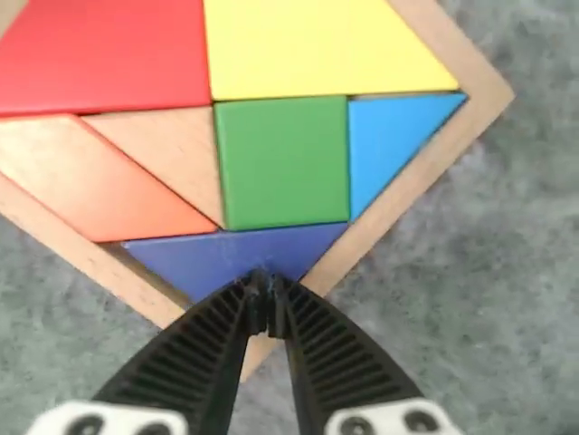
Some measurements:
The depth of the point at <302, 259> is 5 inches.
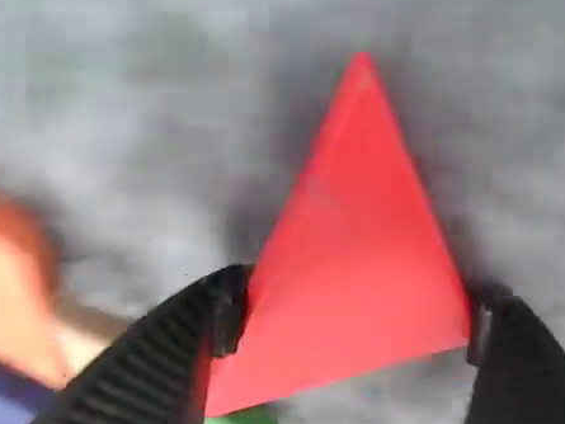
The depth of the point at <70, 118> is 4 inches.
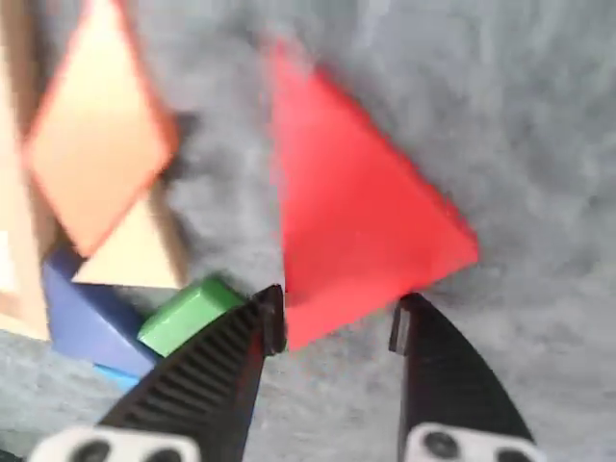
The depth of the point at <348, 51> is 3 inches.
